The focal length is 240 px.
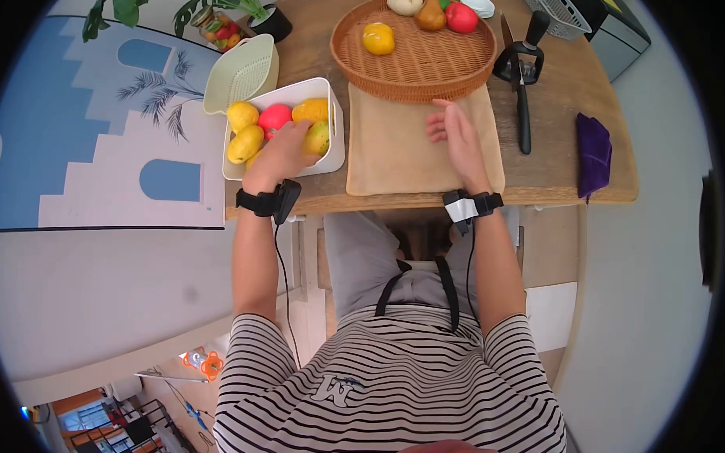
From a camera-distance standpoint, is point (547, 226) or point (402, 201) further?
point (547, 226)

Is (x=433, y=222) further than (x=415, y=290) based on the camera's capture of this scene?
Yes

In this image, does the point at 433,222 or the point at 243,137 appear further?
the point at 433,222

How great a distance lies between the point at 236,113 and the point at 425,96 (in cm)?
36.1

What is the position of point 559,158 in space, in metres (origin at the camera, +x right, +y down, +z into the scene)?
(0.412, -0.142, 0.365)

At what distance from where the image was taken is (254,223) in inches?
12.20

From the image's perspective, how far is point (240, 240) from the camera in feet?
1.048

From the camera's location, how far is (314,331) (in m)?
1.210

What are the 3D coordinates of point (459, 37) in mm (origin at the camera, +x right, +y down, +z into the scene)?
(224, -422, 386)

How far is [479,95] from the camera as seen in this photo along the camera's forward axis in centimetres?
38.2

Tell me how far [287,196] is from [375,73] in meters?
0.303

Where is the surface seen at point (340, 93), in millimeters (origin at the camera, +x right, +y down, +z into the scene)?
(-43, -288, 467)

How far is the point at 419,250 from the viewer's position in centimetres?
105.8

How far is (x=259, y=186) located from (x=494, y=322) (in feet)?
1.332

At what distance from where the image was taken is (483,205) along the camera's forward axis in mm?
334

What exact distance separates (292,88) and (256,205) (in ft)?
0.836

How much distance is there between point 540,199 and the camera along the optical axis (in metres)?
0.375

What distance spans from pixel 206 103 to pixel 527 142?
754 millimetres

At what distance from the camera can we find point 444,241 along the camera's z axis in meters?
1.023

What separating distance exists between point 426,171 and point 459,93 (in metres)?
0.164

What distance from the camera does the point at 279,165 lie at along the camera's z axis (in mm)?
316
